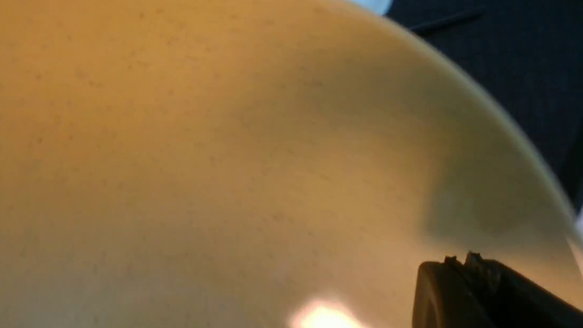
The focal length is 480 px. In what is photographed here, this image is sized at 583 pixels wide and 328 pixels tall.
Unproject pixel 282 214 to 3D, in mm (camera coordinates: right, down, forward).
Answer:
(-3, 15, 145)

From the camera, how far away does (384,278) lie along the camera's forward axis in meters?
0.145

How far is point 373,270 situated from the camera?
146 mm

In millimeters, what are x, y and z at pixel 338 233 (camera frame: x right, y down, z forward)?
(14, 21, 145)

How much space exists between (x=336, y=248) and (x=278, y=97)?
51 mm

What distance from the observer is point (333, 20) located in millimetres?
112

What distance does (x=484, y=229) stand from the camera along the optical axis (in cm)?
13.3

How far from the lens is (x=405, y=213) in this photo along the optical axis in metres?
0.138

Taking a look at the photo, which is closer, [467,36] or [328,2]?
[328,2]

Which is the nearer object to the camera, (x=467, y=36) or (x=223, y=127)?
(x=223, y=127)

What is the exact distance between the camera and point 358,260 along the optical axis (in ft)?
0.479

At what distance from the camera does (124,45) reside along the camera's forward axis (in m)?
0.111

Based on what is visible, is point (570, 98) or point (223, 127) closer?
point (223, 127)

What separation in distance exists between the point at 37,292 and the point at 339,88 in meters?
0.103

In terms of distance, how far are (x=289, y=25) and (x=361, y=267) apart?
7.5 centimetres

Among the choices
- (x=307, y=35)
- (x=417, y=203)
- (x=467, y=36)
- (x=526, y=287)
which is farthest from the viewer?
(x=467, y=36)

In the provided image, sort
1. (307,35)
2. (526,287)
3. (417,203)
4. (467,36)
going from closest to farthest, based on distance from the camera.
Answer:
(526,287), (307,35), (417,203), (467,36)

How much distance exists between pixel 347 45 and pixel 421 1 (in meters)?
0.129

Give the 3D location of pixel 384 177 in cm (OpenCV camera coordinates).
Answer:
(2.6, 0.4, 13.4)

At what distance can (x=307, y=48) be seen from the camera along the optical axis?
117 mm

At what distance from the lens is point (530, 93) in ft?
0.800

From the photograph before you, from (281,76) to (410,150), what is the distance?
40mm

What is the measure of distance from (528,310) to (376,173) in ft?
0.182
